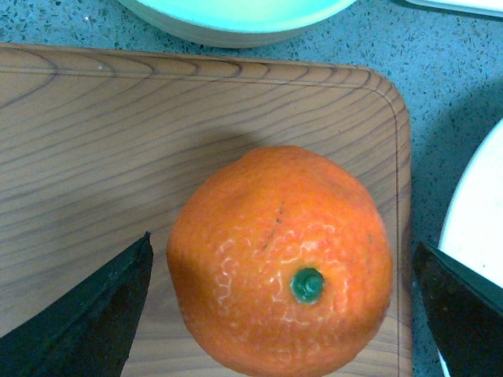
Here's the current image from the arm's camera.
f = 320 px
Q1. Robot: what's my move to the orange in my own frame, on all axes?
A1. 0.5 cm left, then 2.0 cm up, then 1.9 cm back

